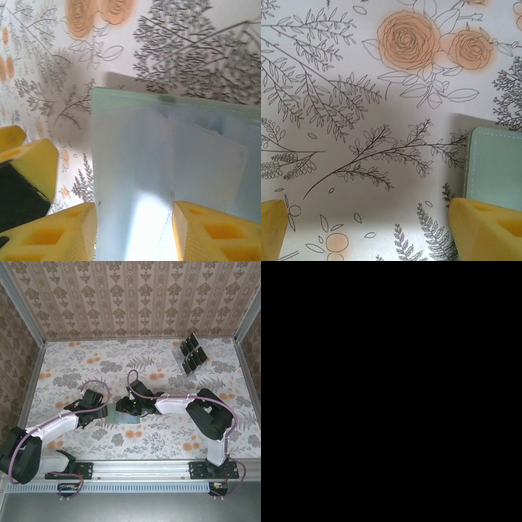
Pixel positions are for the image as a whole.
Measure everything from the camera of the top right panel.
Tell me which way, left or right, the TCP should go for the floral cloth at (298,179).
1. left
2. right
1

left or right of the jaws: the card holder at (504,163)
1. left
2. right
2

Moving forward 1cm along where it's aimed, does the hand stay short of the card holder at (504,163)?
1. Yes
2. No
1

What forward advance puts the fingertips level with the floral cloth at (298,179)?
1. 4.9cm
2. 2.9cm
2

